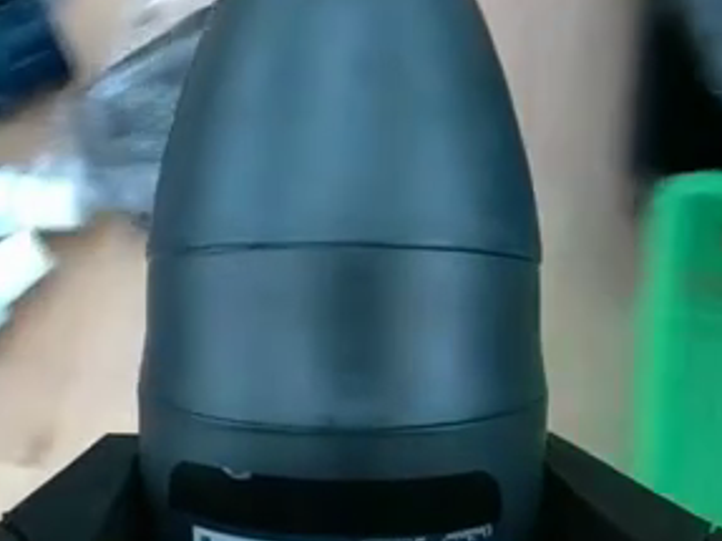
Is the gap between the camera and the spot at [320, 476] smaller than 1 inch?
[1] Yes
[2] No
[2] No
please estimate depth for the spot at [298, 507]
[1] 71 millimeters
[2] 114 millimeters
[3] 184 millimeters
[1] 71 millimeters
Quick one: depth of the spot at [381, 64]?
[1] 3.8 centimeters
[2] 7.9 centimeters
[2] 7.9 centimeters
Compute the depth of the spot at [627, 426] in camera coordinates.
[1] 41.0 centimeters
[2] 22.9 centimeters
[2] 22.9 centimeters
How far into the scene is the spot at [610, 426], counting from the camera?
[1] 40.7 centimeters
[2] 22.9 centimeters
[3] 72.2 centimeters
[2] 22.9 centimeters
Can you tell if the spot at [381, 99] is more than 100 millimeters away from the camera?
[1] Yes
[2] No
[2] No
